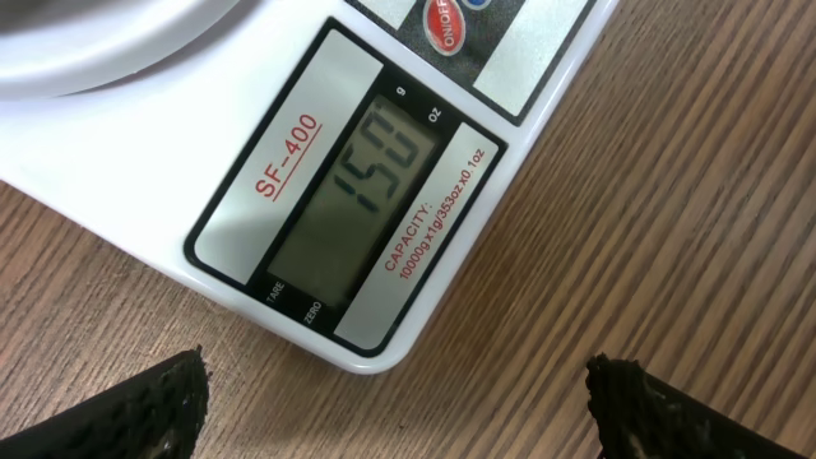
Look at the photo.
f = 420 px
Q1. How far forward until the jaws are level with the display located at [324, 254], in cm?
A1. 1.9cm from the fingertips.

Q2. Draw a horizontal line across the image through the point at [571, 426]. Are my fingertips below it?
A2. No.

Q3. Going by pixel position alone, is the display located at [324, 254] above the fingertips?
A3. Yes.

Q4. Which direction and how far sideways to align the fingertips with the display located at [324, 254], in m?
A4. It's 0.020m to the left.

